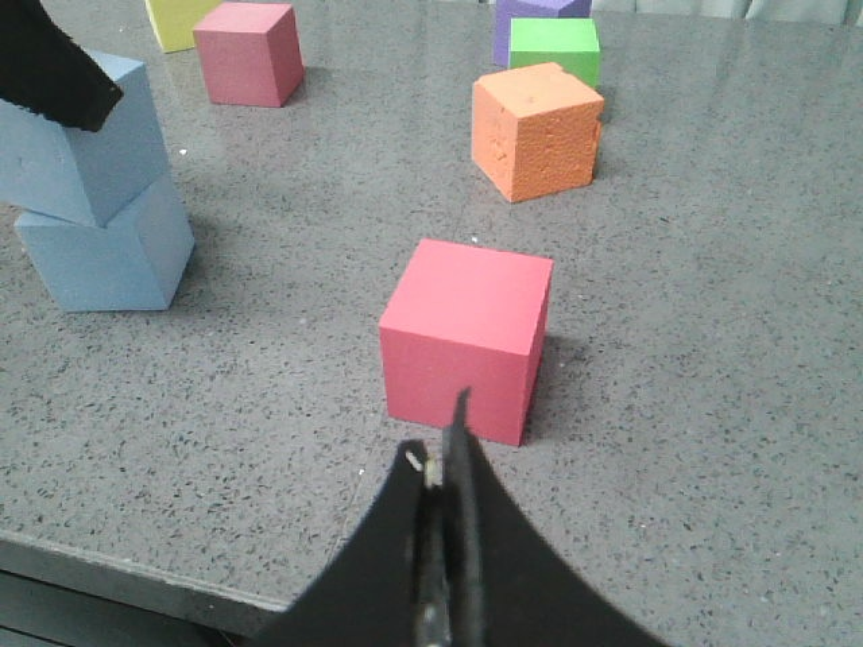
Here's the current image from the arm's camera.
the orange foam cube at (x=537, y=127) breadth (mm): 84
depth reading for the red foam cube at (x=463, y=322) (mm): 266
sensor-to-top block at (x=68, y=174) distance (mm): 306
